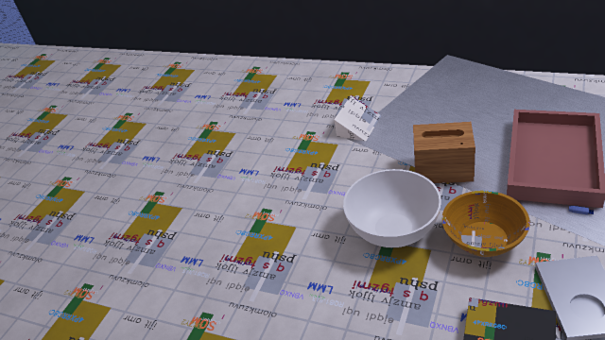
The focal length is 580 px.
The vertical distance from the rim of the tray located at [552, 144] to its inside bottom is 0.9 in.
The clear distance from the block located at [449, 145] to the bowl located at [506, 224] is 2.7 in.
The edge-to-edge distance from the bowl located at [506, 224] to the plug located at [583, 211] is 3.5 in.
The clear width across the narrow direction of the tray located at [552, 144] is 4.9 in.
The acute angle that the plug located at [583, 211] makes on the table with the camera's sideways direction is 23°.
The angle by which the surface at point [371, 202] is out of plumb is 40°.
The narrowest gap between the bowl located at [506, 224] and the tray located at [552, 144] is 1.5 in.
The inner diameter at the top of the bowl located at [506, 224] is 4.5 in.
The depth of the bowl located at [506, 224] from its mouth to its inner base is 1.6 in.
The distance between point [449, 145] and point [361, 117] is 9.5 in.
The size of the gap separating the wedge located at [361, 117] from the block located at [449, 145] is 4.2 in.
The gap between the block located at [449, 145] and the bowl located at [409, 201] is 1.4 in.
